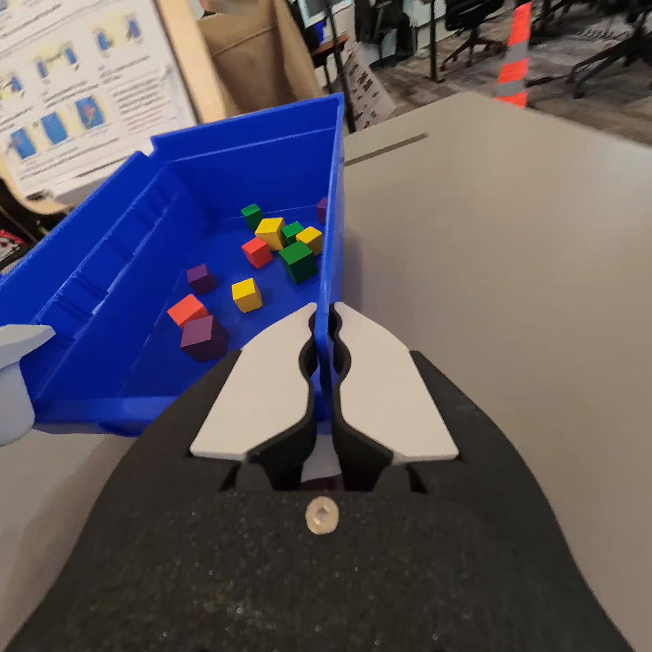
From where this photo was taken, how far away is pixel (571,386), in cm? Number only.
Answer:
15.6
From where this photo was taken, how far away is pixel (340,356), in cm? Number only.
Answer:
9.8
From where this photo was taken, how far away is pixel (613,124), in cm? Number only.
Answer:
162.7
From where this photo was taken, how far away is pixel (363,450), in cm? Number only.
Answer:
6.8
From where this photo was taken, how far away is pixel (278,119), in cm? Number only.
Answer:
27.5
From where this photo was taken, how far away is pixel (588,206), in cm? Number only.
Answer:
24.3
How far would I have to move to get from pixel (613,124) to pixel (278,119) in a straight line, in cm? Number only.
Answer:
242.8
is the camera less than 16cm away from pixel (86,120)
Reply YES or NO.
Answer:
NO
